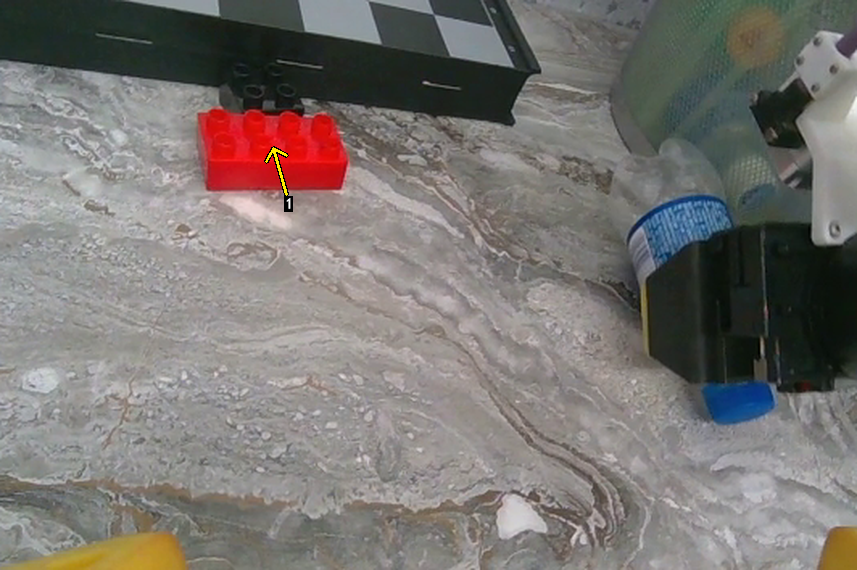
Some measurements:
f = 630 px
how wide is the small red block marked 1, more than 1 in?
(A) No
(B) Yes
B
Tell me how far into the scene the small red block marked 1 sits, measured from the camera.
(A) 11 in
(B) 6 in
A
